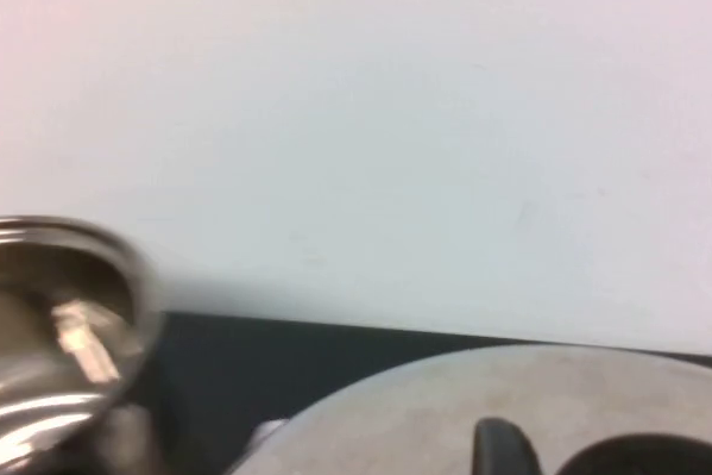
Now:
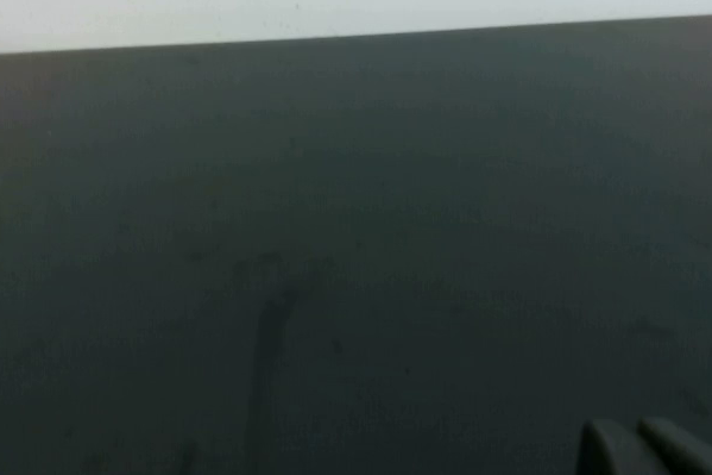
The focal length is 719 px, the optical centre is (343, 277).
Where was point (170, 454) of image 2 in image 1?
out of view
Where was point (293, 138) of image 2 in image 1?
out of view
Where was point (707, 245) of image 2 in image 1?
out of view
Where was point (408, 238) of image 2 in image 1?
out of view
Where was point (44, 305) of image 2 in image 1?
out of view
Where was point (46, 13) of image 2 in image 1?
[430, 308]
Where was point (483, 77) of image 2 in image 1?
out of view
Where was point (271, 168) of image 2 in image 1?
out of view
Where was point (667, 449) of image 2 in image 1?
on the gripper
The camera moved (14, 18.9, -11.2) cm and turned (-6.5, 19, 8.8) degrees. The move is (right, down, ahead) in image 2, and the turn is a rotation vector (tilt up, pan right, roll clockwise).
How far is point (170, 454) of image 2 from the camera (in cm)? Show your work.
Same point in image 1: out of view, so can't triangulate
Estimated depth ≈ 29.8 cm
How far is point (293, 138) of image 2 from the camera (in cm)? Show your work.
Same point in image 1: out of view, so can't triangulate
Estimated depth ≈ 48.8 cm
